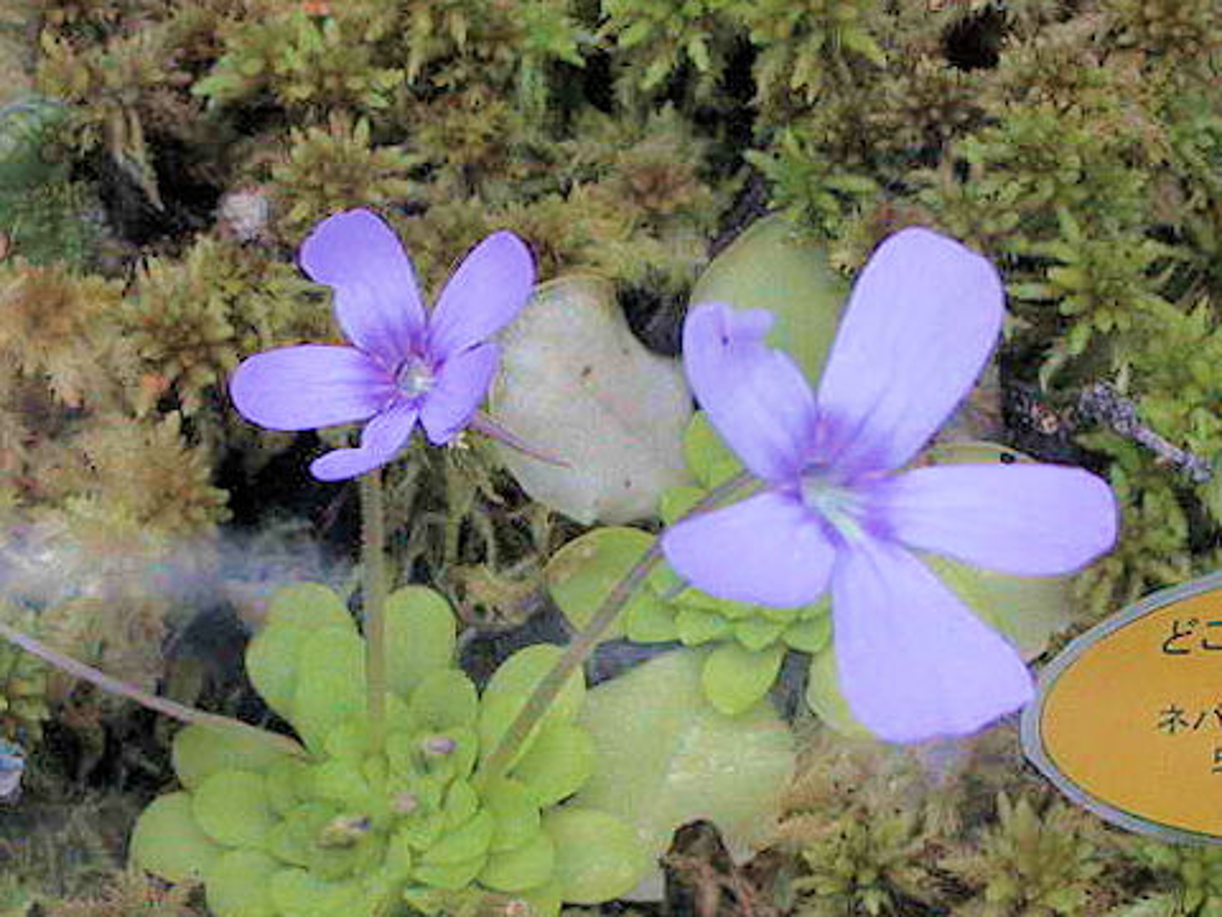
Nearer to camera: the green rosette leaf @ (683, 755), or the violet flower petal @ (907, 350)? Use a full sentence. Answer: Of the green rosette leaf @ (683, 755) and the violet flower petal @ (907, 350), the shallower in depth is the violet flower petal.
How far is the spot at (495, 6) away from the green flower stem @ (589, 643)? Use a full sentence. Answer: Measured in 3D, the distance from the spot at (495, 6) to the green flower stem @ (589, 643) is 11.1 cm.
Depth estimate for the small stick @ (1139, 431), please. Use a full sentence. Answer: In camera coordinates, the small stick @ (1139, 431) has a depth of 31.0 cm.
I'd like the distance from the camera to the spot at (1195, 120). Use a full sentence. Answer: The camera sees the spot at (1195, 120) at a depth of 32.4 cm.
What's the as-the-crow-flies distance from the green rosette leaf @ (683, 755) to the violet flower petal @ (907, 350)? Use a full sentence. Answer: In the real scene, the green rosette leaf @ (683, 755) and the violet flower petal @ (907, 350) are separated by 8.7 cm, point to point.
